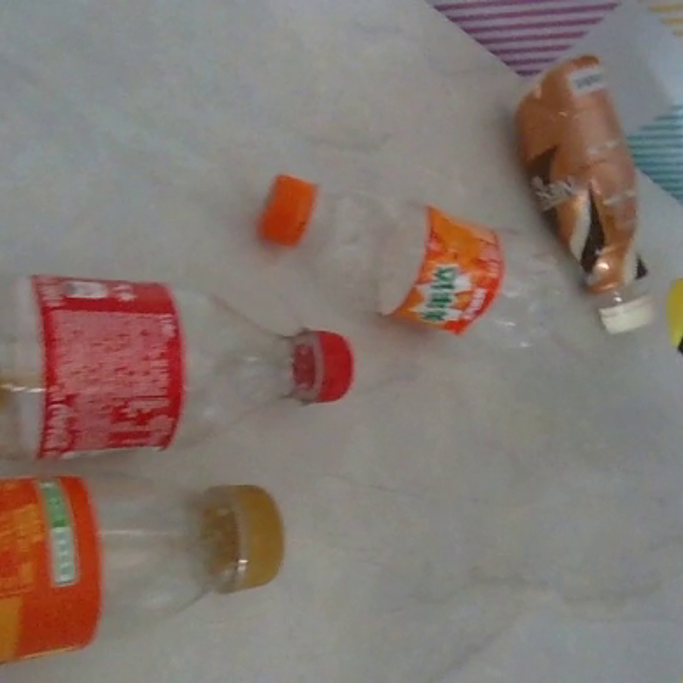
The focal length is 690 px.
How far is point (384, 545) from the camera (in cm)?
32.8
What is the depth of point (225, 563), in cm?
25.1
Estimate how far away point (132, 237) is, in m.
0.297
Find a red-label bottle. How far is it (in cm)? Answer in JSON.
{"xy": [104, 363], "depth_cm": 21.6}
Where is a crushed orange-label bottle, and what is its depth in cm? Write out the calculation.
Position in the image: (436, 270)
Edges: (435, 327), (471, 224)
Size in the image = sqrt((471 - 435)^2 + (327 - 224)^2) = 109 px
Actual size ≈ 5.1 cm
Depth = focal length * actual size / size in the image = 690 * 5.1 / 109 = 32.3 cm
